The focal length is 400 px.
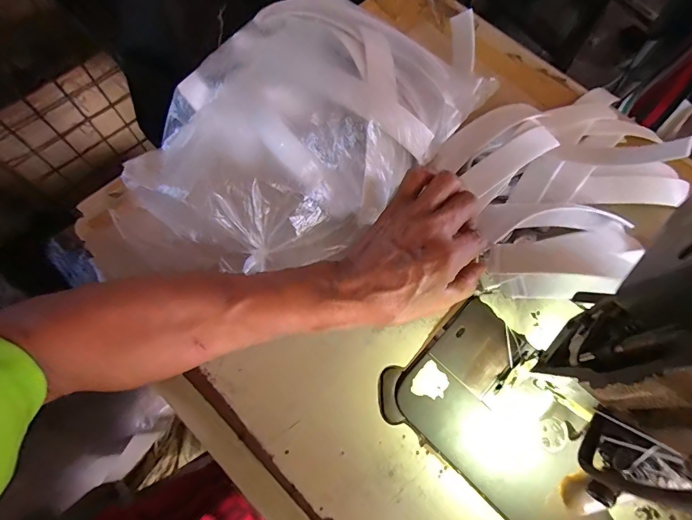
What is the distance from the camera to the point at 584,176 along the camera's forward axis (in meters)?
0.354

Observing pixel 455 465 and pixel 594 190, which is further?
pixel 594 190

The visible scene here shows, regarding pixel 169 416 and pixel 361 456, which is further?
pixel 169 416

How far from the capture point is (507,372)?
1.024 feet

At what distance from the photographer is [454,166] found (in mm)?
346

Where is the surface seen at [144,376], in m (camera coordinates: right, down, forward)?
(-0.145, 0.085, 0.292)

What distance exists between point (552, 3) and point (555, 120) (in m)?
1.350

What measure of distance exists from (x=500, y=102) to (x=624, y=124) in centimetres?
13.2

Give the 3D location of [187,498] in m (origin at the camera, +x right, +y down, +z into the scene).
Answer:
(-0.175, 0.265, 0.442)

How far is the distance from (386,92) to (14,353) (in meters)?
0.317

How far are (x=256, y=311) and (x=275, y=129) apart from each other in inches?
5.49

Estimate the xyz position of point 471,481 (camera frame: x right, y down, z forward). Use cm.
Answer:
(9.4, 16.4, 28.5)

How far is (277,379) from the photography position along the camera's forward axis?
1.026 ft

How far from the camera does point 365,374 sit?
314mm

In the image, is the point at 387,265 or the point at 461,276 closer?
the point at 387,265

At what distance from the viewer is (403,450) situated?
29.2 cm

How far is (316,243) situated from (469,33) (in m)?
0.266

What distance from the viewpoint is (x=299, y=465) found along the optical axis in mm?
291

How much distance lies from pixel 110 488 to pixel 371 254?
0.546 m

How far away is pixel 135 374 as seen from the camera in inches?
11.37

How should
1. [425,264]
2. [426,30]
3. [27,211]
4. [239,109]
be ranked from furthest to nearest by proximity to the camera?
[27,211] → [426,30] → [239,109] → [425,264]

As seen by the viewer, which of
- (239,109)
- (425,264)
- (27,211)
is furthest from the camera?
(27,211)

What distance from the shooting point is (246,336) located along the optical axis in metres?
0.286
